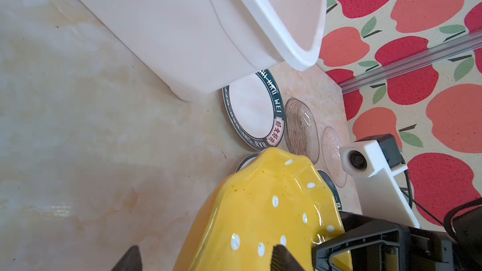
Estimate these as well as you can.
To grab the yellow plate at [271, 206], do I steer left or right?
Going by the photo, right.
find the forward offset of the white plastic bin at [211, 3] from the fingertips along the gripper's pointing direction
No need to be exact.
6 in ahead.
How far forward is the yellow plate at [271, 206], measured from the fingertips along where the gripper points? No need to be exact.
It's 2 in.
